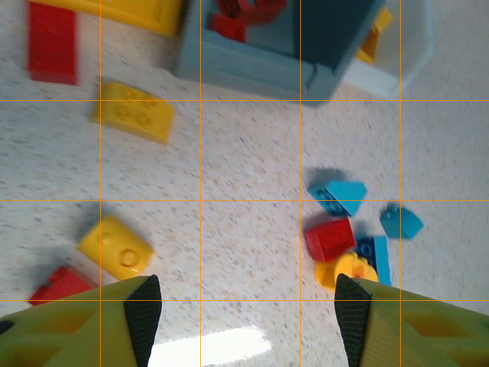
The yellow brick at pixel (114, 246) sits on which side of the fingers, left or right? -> left
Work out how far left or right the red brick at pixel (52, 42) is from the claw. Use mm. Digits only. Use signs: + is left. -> +145
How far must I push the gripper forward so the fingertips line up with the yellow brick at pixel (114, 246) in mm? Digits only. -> 96
